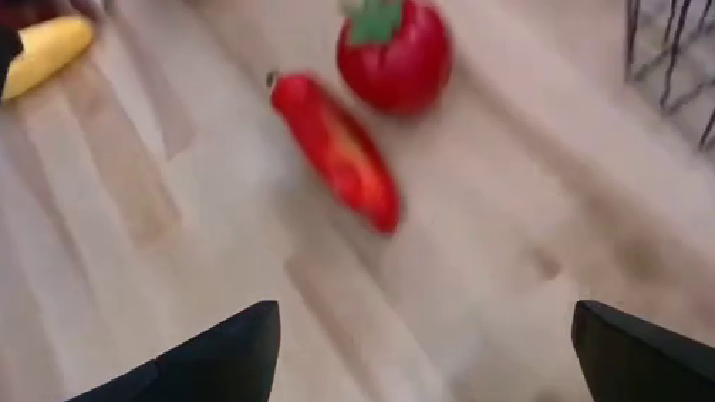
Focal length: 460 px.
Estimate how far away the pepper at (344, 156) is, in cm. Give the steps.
Physical size ~ 12.3 cm
Opposite edges: (285, 74), (396, 229)
Apparent size = sqrt((396 - 285)**2 + (229 - 74)**2) = 191 px
Depth = focal length * physical size / apparent size = 460 * 12.3 / 191 = 29.6 cm
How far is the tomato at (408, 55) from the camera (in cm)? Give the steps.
Physical size ~ 6.4 cm
Opposite edges: (337, 55), (449, 55)
Apparent size = 449 - 337 = 112 px
Depth = focal length * physical size / apparent size = 460 * 6.4 / 112 = 26.3 cm
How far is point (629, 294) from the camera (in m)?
0.241
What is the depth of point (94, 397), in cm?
6.3
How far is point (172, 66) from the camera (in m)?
0.375
